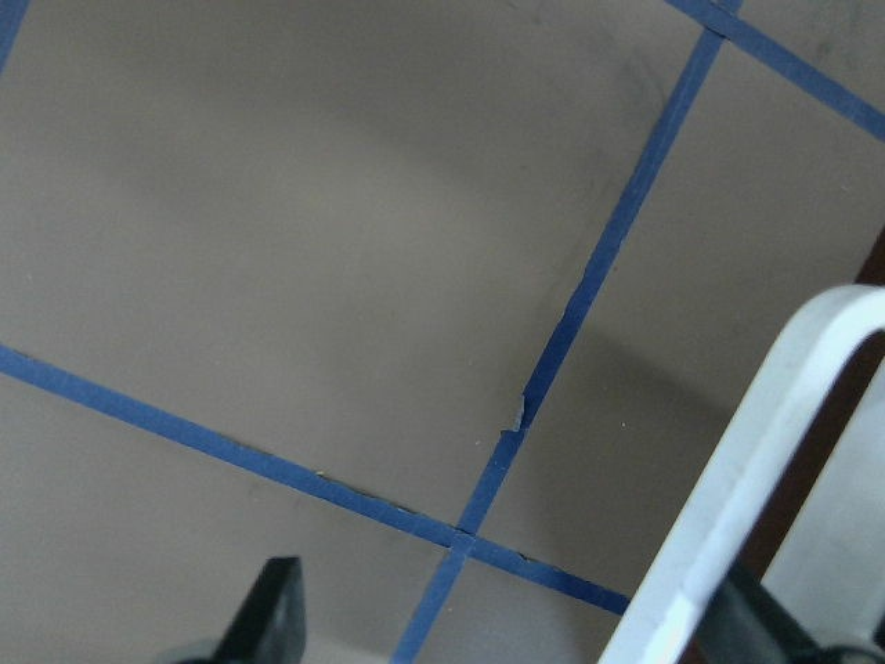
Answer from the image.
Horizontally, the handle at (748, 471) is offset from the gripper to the right.
